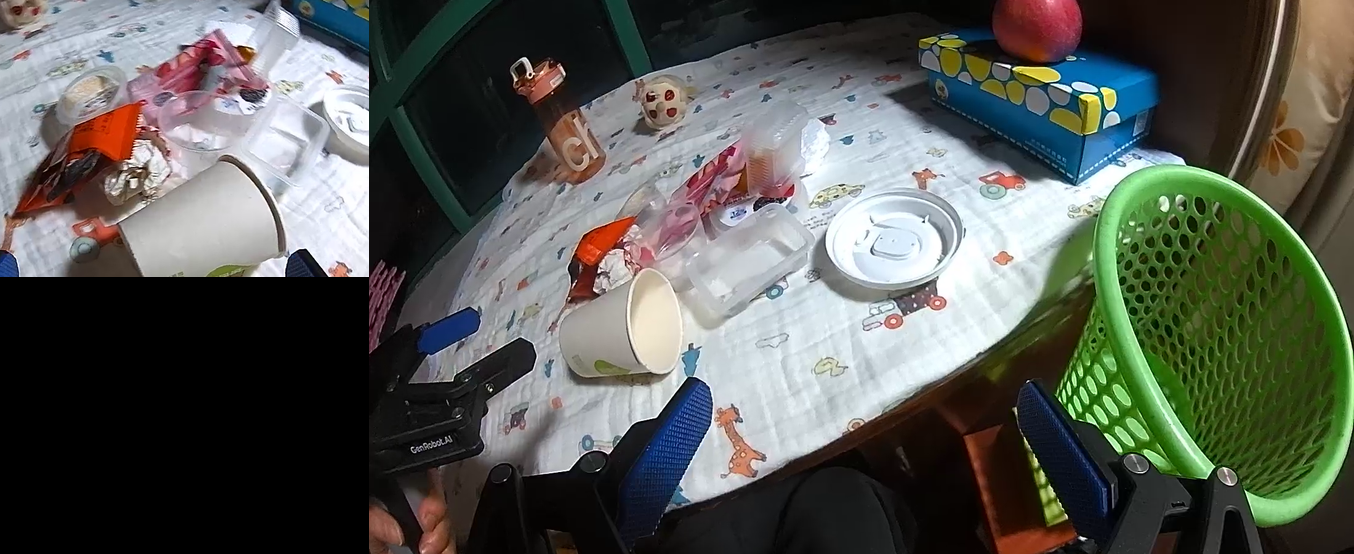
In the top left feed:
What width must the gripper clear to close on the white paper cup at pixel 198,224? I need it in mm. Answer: 55 mm
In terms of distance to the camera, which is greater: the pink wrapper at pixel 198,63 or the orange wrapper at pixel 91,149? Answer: the pink wrapper
